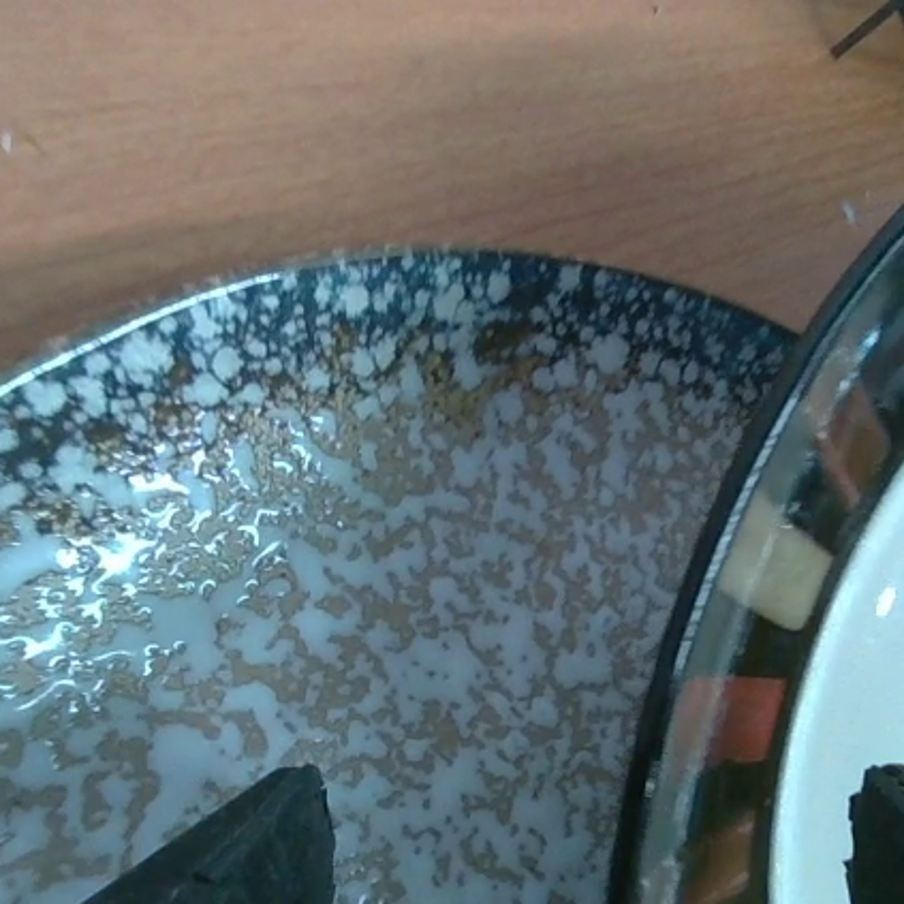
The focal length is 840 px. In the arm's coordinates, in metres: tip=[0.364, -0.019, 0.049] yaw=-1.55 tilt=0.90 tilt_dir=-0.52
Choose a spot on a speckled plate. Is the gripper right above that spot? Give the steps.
Speckled plate: pixel (357, 518)
Spot straight below the gripper: (588, 821)
Error right in the image ≈ -0.020 m
Error up in the image ≈ 0.040 m
Image right, in the arm's axes = (cos(yaw), sin(yaw)) = (cos(-1.55), sin(-1.55)) = (0.021, -1.000)
Image up, in the arm's axes = (-sin(yaw), cos(yaw)) = (1.000, 0.021)
Move = error right * image right + error up * image up = -0.020 * (0.021, -1.000) + 0.040 * (1.000, 0.021) = (0.040, 0.021) m
Goal = tip + move = (0.364, -0.019) + (0.040, 0.021) = (0.404, 0.002) m
Distance to move = sqrt(0.040^2 + 0.021^2) = 0.045 m
Lined up (within 0.02 m)? 0.045 >= 0.02, so no
